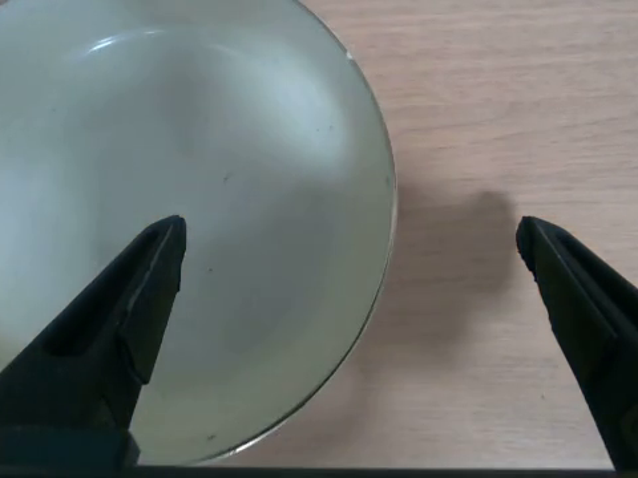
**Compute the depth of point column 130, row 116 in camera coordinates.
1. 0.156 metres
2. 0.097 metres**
1.

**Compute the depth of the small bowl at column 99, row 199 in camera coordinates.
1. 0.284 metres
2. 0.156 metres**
2.

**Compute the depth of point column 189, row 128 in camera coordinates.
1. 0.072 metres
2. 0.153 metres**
2.

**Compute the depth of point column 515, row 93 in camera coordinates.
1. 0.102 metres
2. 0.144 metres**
2.

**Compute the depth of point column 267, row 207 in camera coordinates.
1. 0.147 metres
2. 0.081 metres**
1.

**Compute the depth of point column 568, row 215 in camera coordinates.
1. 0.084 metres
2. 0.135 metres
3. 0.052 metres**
2.

